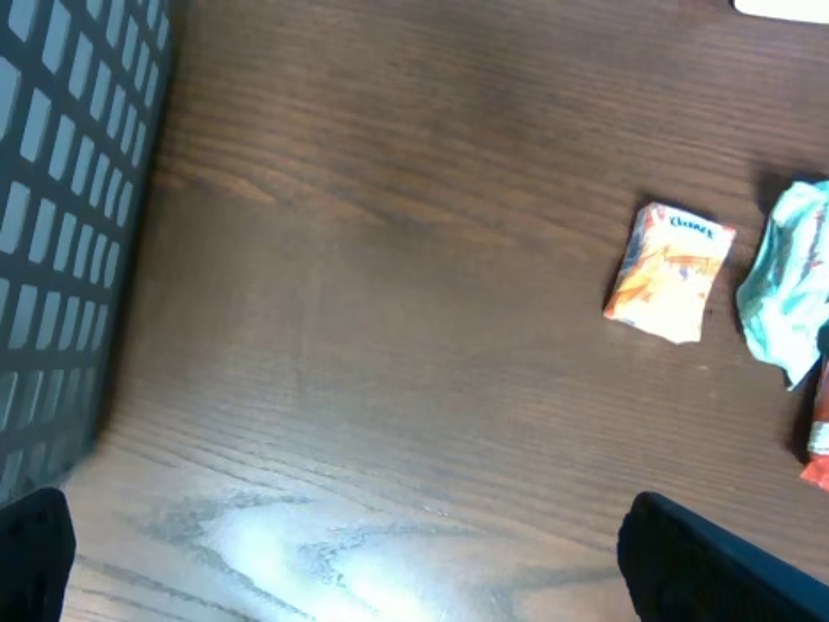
camera depth of the pale green plastic packet = 338 millimetres
